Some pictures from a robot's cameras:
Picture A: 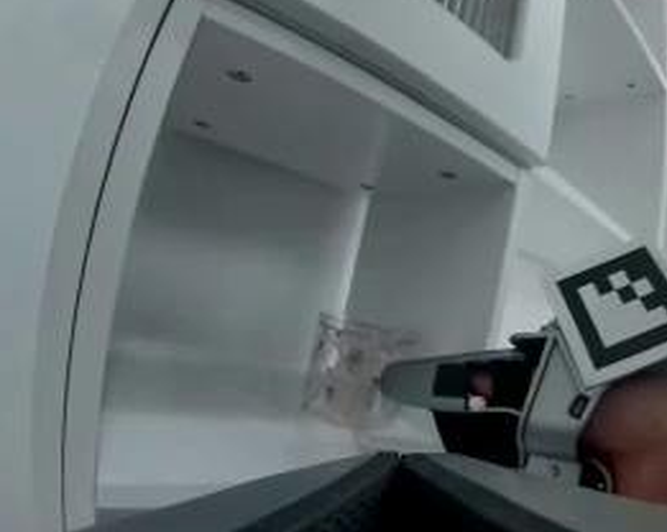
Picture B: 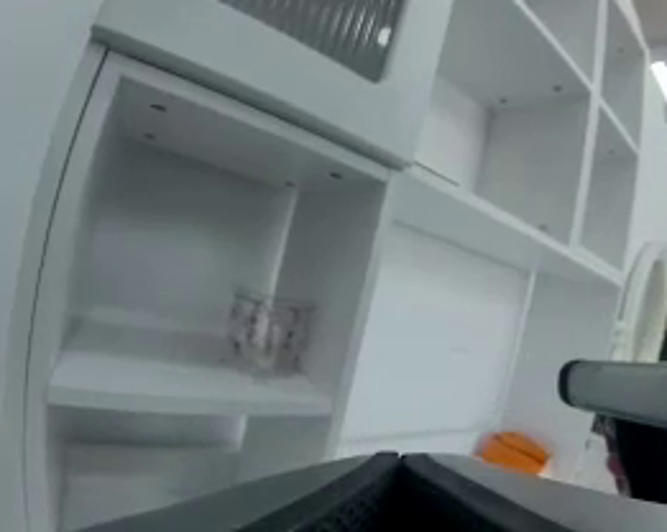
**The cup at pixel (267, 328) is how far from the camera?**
399 mm.

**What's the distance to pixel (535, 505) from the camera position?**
68 mm.

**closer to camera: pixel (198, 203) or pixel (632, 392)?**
Pixel (632, 392).

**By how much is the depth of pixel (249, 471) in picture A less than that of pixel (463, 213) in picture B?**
291 mm.

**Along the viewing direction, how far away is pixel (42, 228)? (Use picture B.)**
244 mm.

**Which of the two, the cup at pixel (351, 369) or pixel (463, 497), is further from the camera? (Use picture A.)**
The cup at pixel (351, 369).

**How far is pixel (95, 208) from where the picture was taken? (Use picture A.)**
158 mm.

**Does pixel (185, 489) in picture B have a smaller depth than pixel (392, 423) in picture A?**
No.

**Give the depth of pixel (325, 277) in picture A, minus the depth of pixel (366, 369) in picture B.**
-221 mm.

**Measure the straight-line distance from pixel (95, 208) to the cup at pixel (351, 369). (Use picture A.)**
221 mm.

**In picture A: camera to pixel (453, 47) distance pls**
224 mm.

